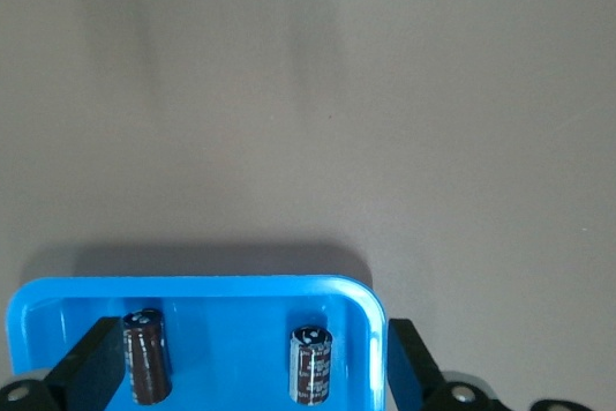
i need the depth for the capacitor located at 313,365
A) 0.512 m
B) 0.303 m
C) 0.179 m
B
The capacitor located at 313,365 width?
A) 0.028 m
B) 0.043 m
A
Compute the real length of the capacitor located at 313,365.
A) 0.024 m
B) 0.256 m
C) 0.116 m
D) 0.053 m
D
